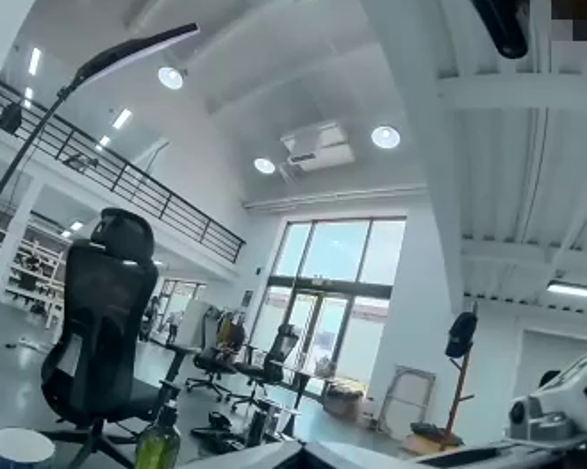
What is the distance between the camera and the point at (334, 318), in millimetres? 5611 millimetres
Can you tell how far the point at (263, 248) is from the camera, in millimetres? 7084 millimetres
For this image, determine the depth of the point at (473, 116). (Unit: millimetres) 1650 millimetres
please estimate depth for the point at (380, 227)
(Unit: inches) 243 inches
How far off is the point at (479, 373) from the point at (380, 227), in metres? 3.73 metres
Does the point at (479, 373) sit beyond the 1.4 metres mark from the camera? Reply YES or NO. YES
